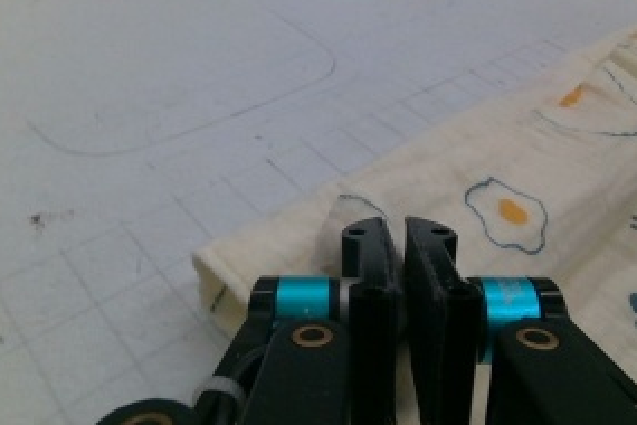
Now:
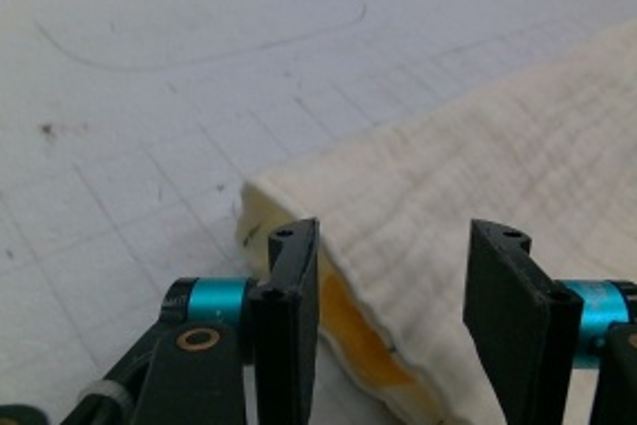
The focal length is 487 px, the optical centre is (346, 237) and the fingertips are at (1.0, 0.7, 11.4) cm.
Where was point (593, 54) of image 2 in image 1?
[566, 76]
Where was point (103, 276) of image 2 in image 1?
[85, 351]
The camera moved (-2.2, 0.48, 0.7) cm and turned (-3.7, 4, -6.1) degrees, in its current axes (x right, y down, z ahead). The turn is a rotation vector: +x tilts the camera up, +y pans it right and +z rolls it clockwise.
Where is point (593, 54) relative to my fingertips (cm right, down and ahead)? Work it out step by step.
In image 1: (566, 76)
Lens distortion: small
With the camera's turn undone = (566, 76) rotated by (3.7, -4, 6.1) degrees = (548, 68)
Disparity in x = 548 - 593 = -45 px
Pixels from centre = 548 - 346 = 202 px
Depth = (focal length * move right - pixels from centre * move ahead) / disparity = (487 * (-2.2) - 202 * 0.7) / (-45) = (-1071.4 - 141.4) / (-45) = -1212.8 / (-45) = 27.0 cm
Right of the camera: about 13.9 cm
Down from the camera: about -10.2 cm
Offset = (right, down, depth) - fingertips = (13.9, -10.2, 27.0) - (1.0, 0.7, 11.4) = (12.9, -10.9, 15.6) cm
Between the fingers? no
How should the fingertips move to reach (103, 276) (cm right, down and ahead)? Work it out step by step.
In image 1: (85, 351)
Lens distortion: small
With the camera's turn undone = (85, 351) rotated by (3.7, -4, 6.1) degrees = (33, 291)
Disparity in x = 33 - 103 = -70 px
Pixels from centre = 33 - 346 = -313 px
Depth = (focal length * move right - pixels from centre * move ahead) / disparity = (487 * (-2.2) - (-313) * 0.7) / (-70) = (-1071.4 - (-219.1)) / (-70) = -852.3 / (-70) = 12.2 cm
Right of the camera = (x - centre x) * depth / focal length = (103 - 346) * 12.2 / 487 = -6.1 cm
Down from the camera = (y - centre y) * depth / focal length = (276 - 237) * 12.2 / 487 = 1.0 cm
Offset = (right, down, depth) - fingertips = (-6.1, 1.0, 12.2) - (1.0, 0.7, 11.4) = (-7.1, 0.3, 0.8) cm
Between the fingers? no
